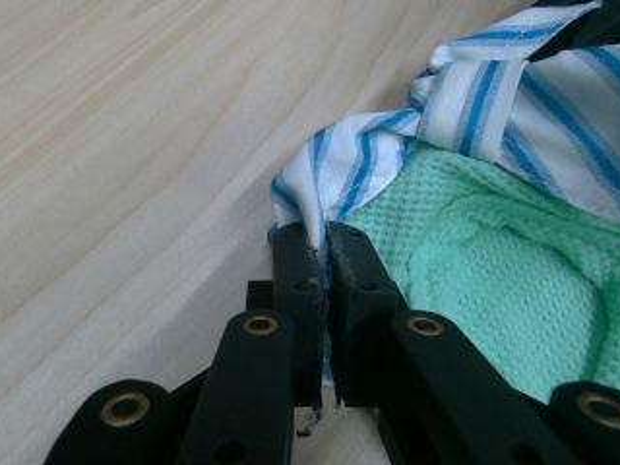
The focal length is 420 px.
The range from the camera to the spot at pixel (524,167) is 12 cm.
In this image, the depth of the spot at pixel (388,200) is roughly 10 cm.
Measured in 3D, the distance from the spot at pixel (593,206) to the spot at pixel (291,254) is 8 cm.
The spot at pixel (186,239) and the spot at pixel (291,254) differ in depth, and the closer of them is the spot at pixel (291,254).
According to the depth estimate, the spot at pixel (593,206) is 11 cm from the camera.
